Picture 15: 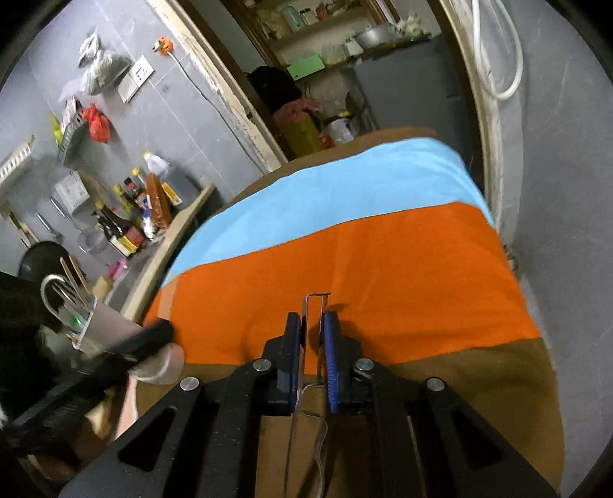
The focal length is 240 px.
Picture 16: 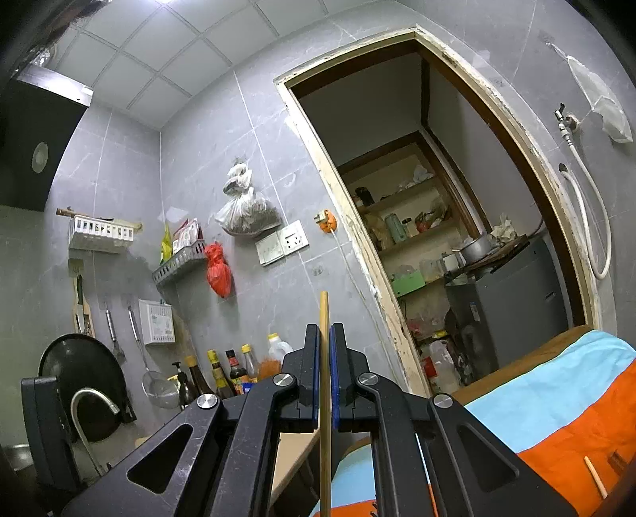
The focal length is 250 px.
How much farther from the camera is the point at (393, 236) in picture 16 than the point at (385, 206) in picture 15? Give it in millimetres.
1697 millimeters
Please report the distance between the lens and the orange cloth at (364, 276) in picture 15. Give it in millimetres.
approx. 204 millimeters
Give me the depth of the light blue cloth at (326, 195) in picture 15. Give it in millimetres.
approx. 298 millimeters
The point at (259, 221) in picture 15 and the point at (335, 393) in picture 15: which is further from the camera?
the point at (259, 221) in picture 15
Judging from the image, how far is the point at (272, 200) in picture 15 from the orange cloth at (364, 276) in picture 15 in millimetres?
approx. 208 millimeters
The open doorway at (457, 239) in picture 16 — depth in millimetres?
approx. 1821 millimeters
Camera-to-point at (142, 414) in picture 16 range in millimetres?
approx. 518 millimeters
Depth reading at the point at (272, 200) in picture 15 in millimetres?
approx. 350 millimeters
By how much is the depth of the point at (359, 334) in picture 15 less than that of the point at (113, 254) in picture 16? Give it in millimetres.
501 millimeters
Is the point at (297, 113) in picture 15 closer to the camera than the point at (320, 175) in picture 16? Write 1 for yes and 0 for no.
0
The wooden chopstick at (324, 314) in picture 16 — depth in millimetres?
approx. 136 millimeters
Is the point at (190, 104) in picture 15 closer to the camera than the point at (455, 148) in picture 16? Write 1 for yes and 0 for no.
1
